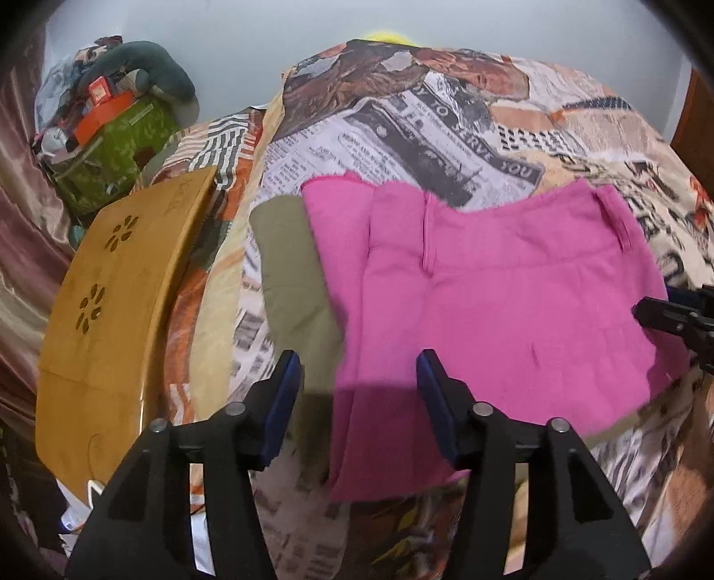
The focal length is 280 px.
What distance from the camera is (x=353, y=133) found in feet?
0.833

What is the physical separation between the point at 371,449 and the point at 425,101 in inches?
14.03

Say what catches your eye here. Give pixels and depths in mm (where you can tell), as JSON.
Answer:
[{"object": "grey plush toy", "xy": [147, 67]}, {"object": "wooden lap table", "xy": [121, 304]}, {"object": "green box", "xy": [116, 152]}, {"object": "olive garment", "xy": [295, 286], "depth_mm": 148}]

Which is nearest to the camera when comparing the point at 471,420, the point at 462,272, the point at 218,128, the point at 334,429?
the point at 471,420

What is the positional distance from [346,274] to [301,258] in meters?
0.041

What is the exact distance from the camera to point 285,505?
0.105 metres

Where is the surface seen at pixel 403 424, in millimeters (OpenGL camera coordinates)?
(19, -56, -101)

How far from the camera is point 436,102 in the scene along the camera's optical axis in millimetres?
278

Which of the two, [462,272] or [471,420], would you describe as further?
[462,272]

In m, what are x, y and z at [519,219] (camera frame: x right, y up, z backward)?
(0.103, 0.044, -0.151)

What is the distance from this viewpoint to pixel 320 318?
14.1cm

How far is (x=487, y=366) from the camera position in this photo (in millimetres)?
112

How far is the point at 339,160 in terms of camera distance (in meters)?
0.241

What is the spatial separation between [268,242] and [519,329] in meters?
0.149

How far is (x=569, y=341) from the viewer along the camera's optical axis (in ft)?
0.362

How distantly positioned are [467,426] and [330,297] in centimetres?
8.2

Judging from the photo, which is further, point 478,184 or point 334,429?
point 478,184

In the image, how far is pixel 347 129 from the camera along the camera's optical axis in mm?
257
